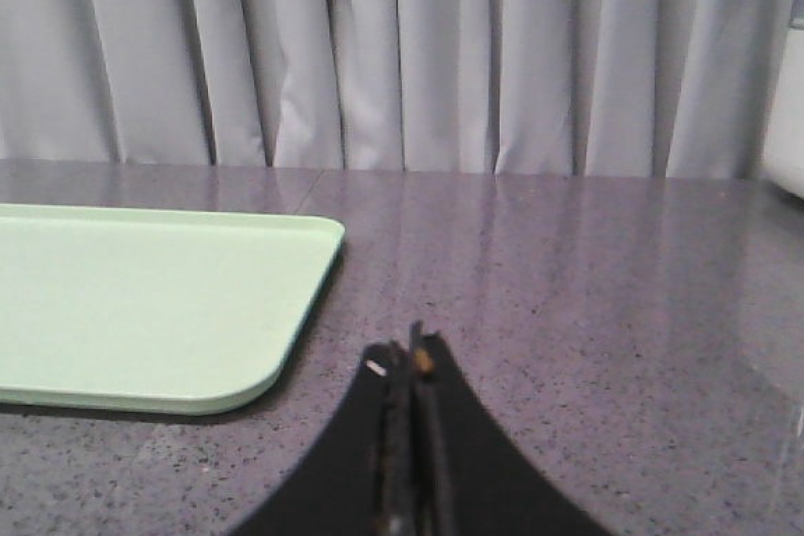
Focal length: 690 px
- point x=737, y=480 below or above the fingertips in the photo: below
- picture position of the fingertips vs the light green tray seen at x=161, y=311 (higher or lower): lower
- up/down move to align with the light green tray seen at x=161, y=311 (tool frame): down: 0.132 metres
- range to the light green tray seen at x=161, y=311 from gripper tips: 0.327 metres
